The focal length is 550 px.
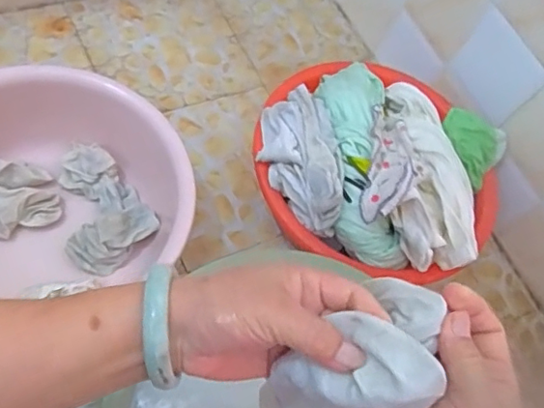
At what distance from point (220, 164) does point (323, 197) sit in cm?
26.7

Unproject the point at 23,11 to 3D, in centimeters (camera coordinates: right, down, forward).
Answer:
(-46.3, -35.9, 101.3)

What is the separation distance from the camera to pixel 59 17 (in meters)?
1.025

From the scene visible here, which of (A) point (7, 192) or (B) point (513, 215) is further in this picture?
(B) point (513, 215)

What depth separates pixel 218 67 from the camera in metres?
1.071

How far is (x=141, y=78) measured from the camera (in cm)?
101.7

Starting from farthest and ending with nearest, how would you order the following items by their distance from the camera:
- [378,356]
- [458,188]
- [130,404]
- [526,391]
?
[526,391], [458,188], [130,404], [378,356]

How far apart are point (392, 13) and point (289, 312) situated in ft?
3.079

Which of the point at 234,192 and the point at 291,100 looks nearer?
the point at 291,100

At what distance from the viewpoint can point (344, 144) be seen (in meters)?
0.809

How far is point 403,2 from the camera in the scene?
107.0cm

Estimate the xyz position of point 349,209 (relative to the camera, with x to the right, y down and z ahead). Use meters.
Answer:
(0.107, 0.008, 0.776)

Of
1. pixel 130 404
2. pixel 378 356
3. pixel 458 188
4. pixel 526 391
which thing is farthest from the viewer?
pixel 526 391

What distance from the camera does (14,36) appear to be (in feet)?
3.243

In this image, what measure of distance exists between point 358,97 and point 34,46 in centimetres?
59.4

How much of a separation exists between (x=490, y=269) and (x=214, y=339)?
32.54 inches

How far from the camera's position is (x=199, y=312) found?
314mm

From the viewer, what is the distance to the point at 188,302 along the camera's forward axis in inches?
12.56

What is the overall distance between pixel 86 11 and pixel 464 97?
28.57 inches

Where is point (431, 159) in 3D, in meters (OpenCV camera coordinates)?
(0.235, -0.066, 0.831)

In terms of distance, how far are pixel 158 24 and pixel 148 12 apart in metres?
0.041

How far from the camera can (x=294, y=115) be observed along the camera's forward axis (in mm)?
830

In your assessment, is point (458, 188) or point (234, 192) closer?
point (458, 188)
